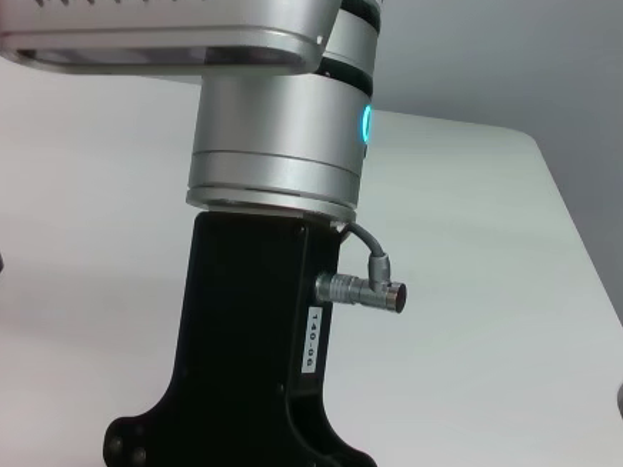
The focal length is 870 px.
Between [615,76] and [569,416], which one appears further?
[615,76]

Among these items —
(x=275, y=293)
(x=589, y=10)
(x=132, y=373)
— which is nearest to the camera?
(x=275, y=293)

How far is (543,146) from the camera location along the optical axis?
0.89 meters

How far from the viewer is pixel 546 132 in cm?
88.6

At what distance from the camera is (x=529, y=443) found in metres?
0.42

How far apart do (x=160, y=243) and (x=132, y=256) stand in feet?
0.08

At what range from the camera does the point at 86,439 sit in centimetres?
38.5

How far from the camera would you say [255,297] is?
0.797 feet

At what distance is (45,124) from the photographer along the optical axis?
70.3 cm

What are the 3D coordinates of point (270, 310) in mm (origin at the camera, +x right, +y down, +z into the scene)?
(-11, 21, 241)

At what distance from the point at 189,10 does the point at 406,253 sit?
38.7cm

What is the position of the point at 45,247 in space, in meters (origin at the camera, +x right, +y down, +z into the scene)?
(-0.159, 0.008, 0.527)

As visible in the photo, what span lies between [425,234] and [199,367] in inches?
15.02

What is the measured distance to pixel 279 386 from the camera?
0.24 meters

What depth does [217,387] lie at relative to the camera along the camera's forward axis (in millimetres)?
243

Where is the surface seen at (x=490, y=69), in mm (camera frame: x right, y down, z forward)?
(178, -163, 857)

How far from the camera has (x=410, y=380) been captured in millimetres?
454

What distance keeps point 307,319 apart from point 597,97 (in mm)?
706

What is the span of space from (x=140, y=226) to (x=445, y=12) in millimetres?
415

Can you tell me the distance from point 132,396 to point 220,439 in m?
0.18

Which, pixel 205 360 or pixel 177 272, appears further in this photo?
pixel 177 272

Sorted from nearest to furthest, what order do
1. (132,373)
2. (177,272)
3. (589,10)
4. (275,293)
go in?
(275,293)
(132,373)
(177,272)
(589,10)

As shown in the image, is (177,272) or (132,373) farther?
(177,272)
